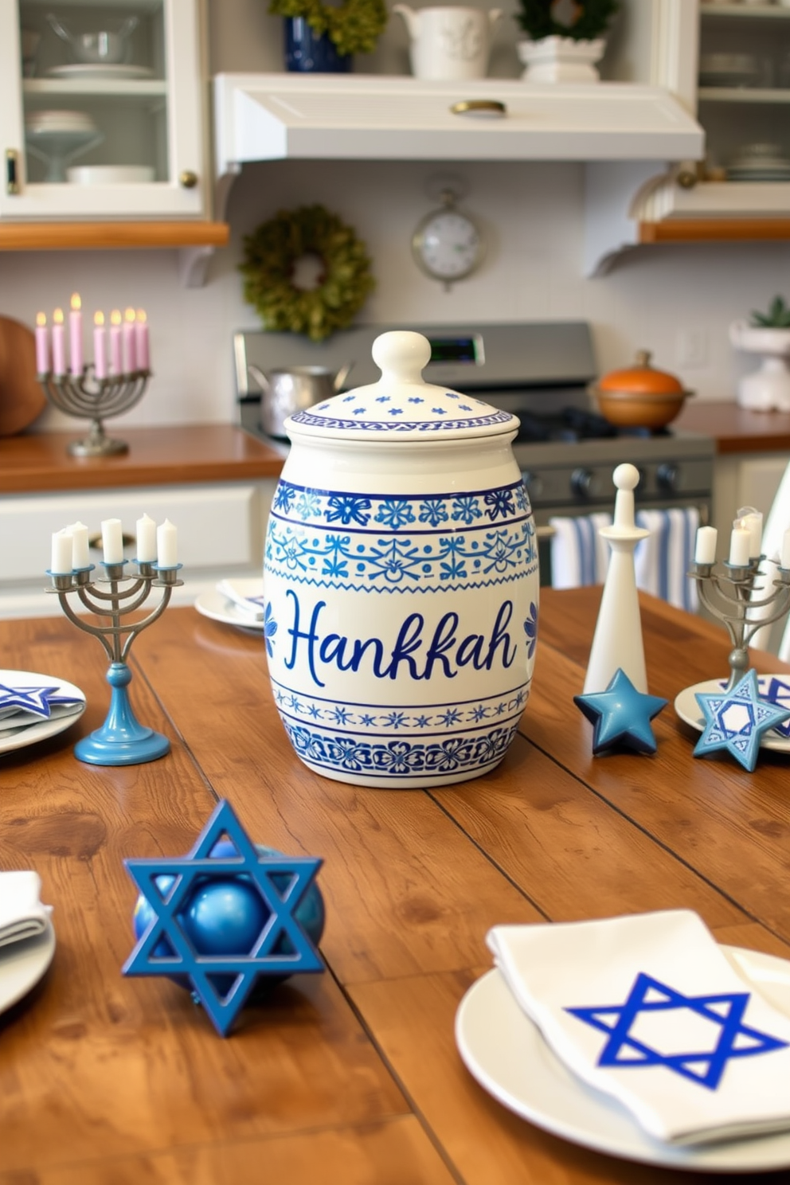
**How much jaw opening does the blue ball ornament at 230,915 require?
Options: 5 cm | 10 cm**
10 cm

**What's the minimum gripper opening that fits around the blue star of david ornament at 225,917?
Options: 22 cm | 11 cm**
11 cm

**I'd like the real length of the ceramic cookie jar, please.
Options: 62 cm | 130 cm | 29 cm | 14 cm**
29 cm

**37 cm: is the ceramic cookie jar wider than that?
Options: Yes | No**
No

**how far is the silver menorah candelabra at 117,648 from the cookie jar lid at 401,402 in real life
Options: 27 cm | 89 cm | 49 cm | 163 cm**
27 cm

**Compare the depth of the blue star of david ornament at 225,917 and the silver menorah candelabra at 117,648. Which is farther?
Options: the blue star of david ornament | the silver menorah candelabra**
the silver menorah candelabra

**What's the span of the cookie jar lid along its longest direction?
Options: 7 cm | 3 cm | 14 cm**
14 cm

